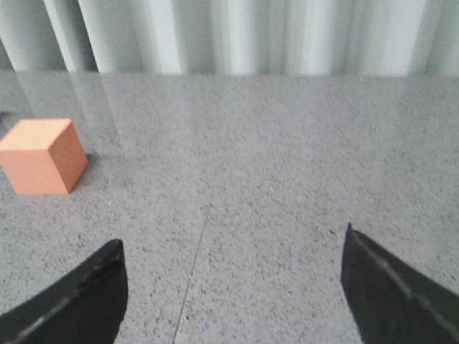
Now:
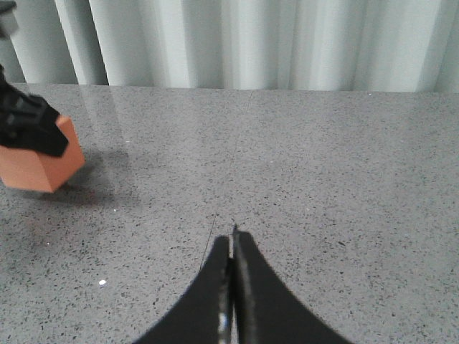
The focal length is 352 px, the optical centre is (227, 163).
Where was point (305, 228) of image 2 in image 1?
[297, 217]
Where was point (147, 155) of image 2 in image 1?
[140, 145]
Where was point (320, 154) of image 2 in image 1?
[311, 142]
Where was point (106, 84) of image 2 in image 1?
[96, 71]
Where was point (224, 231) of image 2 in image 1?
[218, 221]
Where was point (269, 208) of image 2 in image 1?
[262, 198]
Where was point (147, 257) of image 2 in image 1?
[143, 249]
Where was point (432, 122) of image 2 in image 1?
[422, 108]
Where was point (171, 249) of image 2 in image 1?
[167, 241]
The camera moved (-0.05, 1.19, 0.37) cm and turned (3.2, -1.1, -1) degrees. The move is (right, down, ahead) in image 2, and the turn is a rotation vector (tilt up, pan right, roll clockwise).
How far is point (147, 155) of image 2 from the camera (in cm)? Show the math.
In image 1: (140, 145)
Lens distortion: small
Without the rotation = (140, 145) rotated by (-3.2, 1.1, 1) degrees = (147, 163)
Parallax in y = 163 - 155 = 8 px, too small to triangulate
Depth by eye ~ 46.8 cm
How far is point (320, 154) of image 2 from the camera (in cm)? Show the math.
In image 1: (311, 142)
Lens distortion: small
Without the rotation = (311, 142) rotated by (-3.2, 1.1, 1) degrees = (318, 163)
Parallax in y = 163 - 154 = 9 px, too small to triangulate
Depth by eye ~ 45.2 cm
